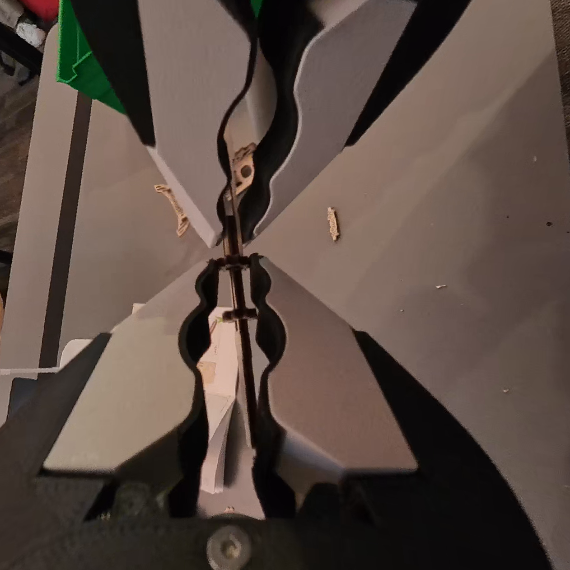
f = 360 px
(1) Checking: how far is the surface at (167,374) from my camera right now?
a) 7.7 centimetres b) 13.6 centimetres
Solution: a) 7.7 centimetres
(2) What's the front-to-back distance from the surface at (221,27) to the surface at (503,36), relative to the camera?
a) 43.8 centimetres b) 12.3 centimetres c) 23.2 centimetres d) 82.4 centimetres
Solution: c) 23.2 centimetres
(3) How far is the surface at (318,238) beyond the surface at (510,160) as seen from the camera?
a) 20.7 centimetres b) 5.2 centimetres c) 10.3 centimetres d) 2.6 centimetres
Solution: b) 5.2 centimetres
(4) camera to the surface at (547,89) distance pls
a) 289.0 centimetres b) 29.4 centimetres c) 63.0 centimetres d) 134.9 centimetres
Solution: b) 29.4 centimetres
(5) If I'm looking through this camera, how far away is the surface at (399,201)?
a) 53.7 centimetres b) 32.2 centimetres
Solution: b) 32.2 centimetres
